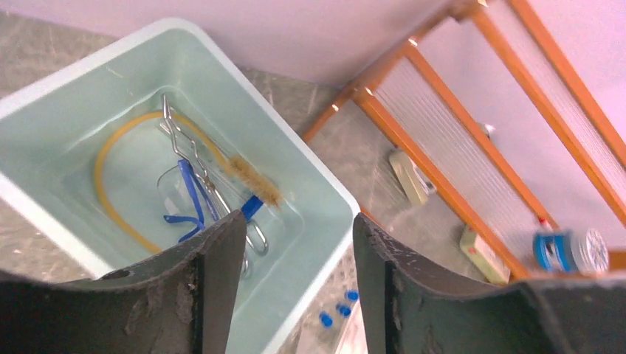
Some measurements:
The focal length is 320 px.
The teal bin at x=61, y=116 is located 25.8 centimetres from the end effector's fingertips.
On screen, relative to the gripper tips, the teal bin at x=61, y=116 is higher.
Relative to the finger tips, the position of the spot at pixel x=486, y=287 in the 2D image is lower.
